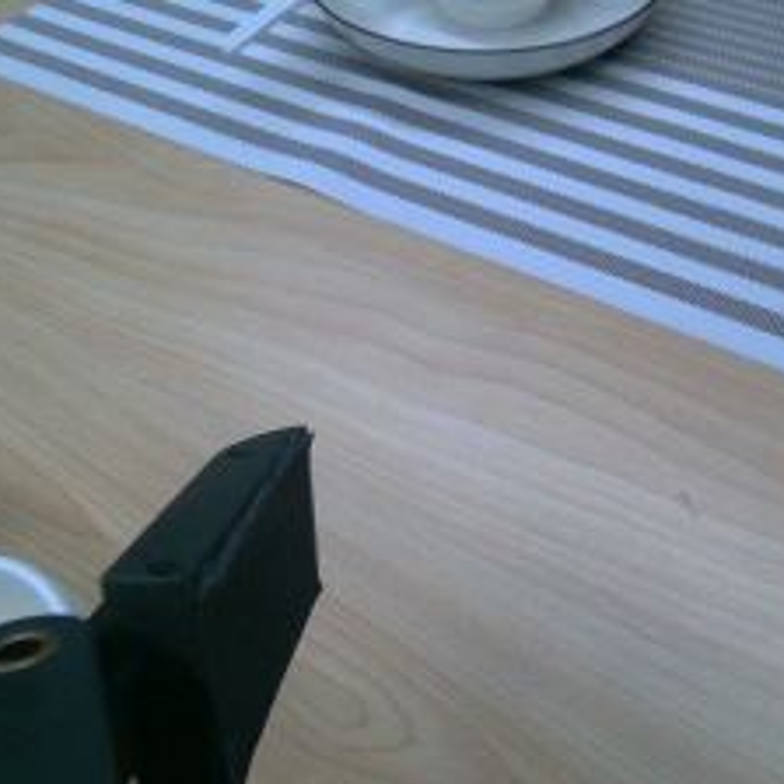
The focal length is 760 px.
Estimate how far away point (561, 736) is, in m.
0.202
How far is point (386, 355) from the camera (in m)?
0.275
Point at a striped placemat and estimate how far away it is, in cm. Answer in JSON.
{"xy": [663, 176], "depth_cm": 32.8}
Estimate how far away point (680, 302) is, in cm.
28.7
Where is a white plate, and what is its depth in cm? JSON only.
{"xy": [561, 43], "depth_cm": 33.4}
